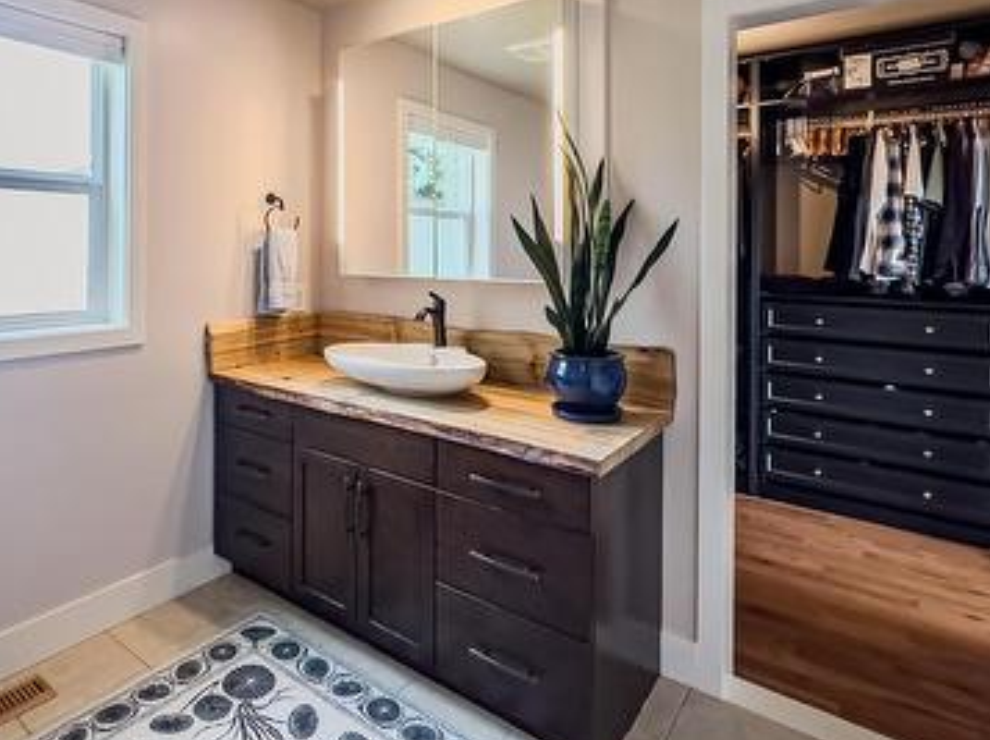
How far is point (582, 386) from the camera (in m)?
1.910
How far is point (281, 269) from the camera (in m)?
2.697
